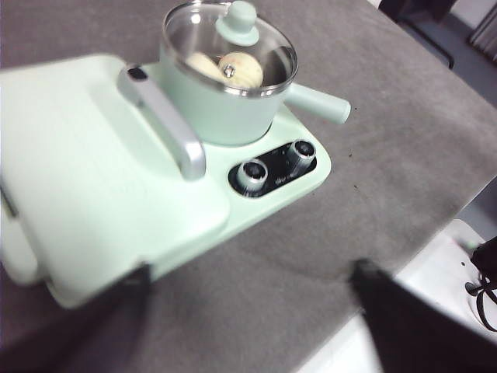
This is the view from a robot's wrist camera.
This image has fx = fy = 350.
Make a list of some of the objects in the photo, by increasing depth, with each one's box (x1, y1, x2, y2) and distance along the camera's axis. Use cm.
1. mint green electric griddle: [0, 54, 331, 307], 30.6 cm
2. beige round food: [186, 52, 226, 82], 37.4 cm
3. mint green pot: [155, 2, 350, 146], 38.0 cm
4. glass pot lid: [162, 1, 297, 96], 38.7 cm
5. beige round food: [218, 52, 263, 89], 39.1 cm

